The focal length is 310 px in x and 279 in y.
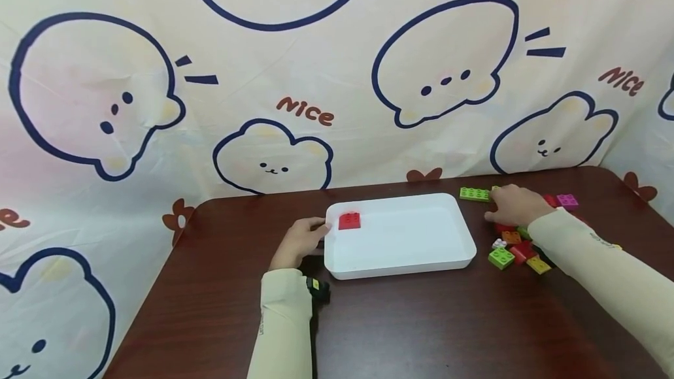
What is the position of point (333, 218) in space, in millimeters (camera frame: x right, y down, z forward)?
(-7, 67, 658)

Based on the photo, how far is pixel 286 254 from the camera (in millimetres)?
506

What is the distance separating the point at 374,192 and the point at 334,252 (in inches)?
8.21

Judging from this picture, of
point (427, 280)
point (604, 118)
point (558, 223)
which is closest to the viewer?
point (558, 223)

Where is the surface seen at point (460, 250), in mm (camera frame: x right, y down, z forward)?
(217, 119, 530)

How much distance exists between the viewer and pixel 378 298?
1.709 feet

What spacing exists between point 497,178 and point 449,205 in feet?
0.71

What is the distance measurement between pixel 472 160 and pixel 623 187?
0.34 metres

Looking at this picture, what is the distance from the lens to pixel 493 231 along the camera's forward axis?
587 mm

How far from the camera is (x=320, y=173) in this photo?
717 millimetres

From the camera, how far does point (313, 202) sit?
0.72 m

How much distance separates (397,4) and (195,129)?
44.4 centimetres

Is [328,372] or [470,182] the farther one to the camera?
[470,182]

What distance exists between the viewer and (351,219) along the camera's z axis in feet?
2.12

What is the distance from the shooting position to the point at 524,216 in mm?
479

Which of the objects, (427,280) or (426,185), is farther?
(426,185)

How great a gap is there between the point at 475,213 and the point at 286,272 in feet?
1.37

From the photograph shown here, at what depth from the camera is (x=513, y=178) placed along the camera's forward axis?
72.3 cm

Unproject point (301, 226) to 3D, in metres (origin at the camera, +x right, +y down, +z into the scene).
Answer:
(-0.061, 0.073, 0.564)

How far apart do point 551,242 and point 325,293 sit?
1.186ft

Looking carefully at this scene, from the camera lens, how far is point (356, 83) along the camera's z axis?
0.55 m

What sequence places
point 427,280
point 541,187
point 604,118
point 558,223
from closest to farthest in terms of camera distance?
1. point 558,223
2. point 427,280
3. point 604,118
4. point 541,187
